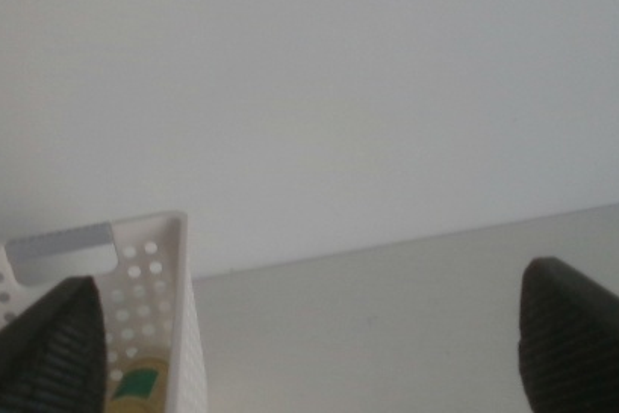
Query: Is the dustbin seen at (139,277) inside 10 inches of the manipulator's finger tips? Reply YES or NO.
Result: NO
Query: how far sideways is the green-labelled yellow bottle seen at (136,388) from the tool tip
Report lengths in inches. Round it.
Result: 4 inches to the left
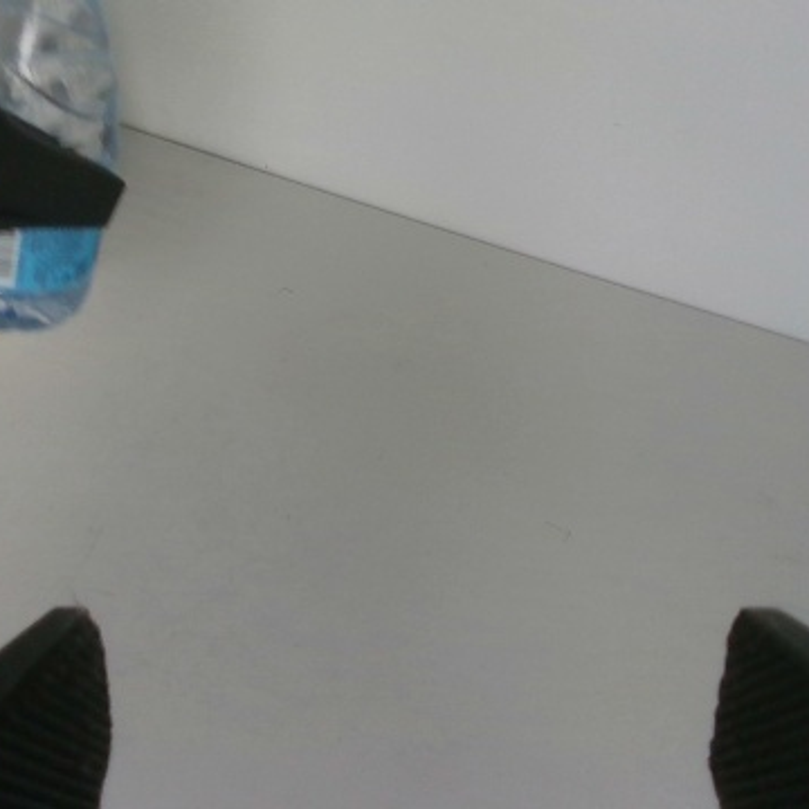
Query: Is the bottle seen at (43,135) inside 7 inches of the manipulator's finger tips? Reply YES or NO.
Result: NO
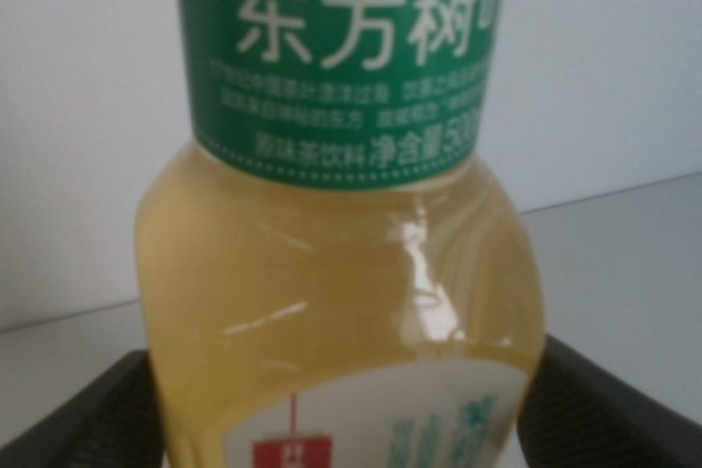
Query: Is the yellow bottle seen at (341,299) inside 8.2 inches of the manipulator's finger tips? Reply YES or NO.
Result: YES
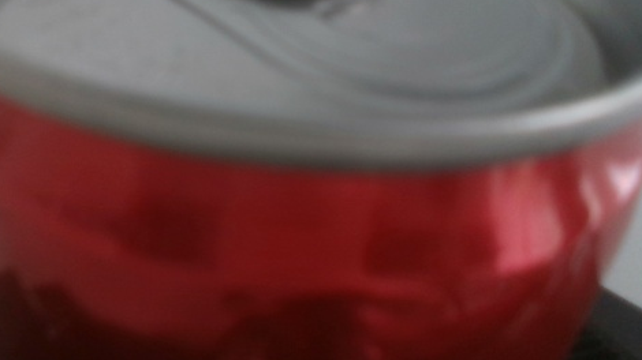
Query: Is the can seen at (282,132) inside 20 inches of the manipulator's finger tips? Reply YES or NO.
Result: YES
